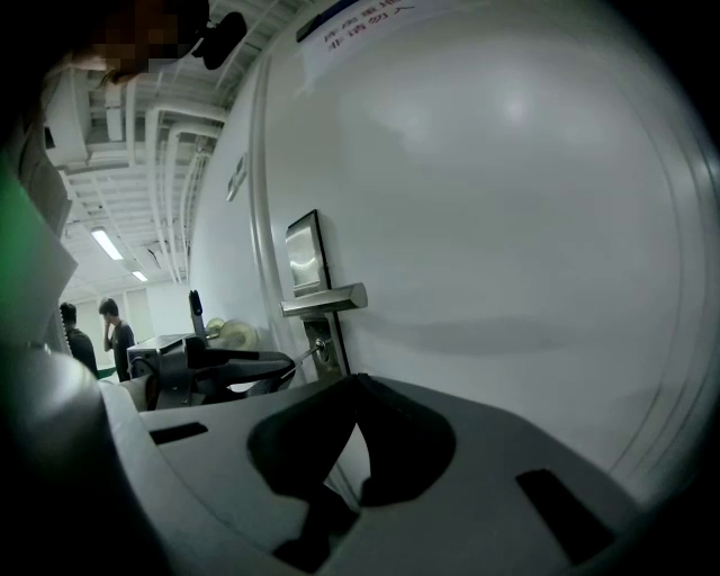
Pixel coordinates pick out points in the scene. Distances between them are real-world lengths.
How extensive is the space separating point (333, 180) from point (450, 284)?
18.8 cm

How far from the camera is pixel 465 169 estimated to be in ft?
0.388

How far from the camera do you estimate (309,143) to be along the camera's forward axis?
21.2cm

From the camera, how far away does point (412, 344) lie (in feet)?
0.577

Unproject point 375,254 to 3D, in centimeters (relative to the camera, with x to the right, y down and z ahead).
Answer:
(1.7, -3.6, 18.5)

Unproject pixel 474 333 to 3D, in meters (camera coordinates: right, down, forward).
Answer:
(0.106, 0.043, 0.138)

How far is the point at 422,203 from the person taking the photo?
147 mm

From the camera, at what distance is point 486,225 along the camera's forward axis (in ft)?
0.391

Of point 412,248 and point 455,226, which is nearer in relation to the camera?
point 455,226

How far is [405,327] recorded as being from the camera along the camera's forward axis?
17.8 cm

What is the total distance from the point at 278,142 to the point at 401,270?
0.351 meters

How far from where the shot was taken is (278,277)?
0.321m

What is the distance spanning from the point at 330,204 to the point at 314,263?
0.083m

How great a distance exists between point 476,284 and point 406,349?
0.100 metres

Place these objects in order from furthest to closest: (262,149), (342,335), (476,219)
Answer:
(262,149), (342,335), (476,219)

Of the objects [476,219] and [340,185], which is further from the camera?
[340,185]

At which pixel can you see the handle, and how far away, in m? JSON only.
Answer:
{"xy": [324, 299], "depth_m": 0.150}

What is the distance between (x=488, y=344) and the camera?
5.14 inches
